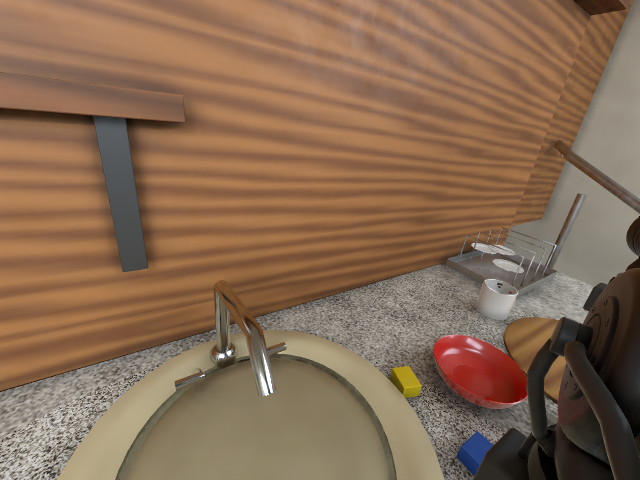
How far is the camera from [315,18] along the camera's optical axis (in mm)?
543

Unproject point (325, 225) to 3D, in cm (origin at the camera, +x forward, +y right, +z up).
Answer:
(74.9, 1.4, 3.8)

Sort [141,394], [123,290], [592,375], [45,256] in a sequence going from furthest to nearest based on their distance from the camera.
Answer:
[123,290] > [141,394] > [45,256] > [592,375]

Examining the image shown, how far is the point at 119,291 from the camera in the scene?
0.536m

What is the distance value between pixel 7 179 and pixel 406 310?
868mm

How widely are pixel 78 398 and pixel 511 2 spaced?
1398mm

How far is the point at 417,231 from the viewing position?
38.79 inches

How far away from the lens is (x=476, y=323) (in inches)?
31.80

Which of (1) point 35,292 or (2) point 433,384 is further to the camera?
(2) point 433,384

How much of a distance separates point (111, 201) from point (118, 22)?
0.844 feet

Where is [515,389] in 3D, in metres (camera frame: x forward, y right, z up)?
(0.576, 0.396, -0.303)

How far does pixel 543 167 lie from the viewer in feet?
5.031

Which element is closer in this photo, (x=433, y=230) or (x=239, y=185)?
(x=239, y=185)

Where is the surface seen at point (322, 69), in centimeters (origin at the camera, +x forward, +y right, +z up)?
(58.7, 0.5, 35.2)

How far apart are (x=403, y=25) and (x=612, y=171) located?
5.321 feet

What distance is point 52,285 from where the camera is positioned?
1.560 feet

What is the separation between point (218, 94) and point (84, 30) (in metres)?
0.185

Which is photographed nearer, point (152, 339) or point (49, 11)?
point (49, 11)

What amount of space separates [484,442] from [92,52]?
32.95 inches

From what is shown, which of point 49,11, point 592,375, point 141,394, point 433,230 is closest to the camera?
point 592,375

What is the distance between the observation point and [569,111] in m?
1.451

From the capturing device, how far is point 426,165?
0.880 metres

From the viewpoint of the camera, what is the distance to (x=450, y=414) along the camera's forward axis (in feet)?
1.760
